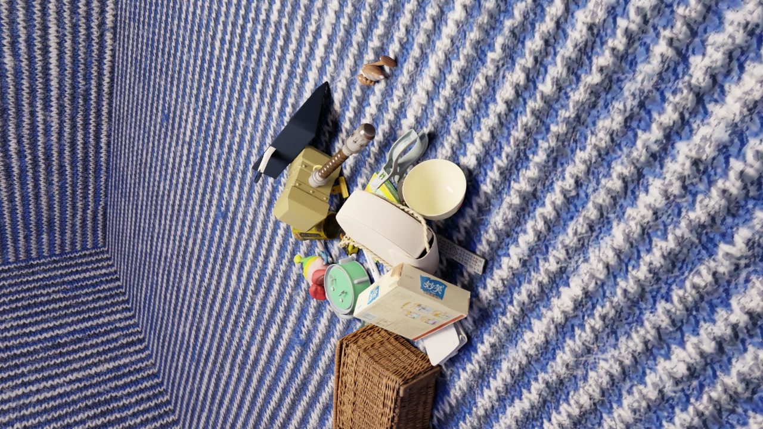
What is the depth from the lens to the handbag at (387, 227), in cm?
107.0
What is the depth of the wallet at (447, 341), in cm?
112.2
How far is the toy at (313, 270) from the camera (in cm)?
142.9
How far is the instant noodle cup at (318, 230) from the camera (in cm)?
137.6
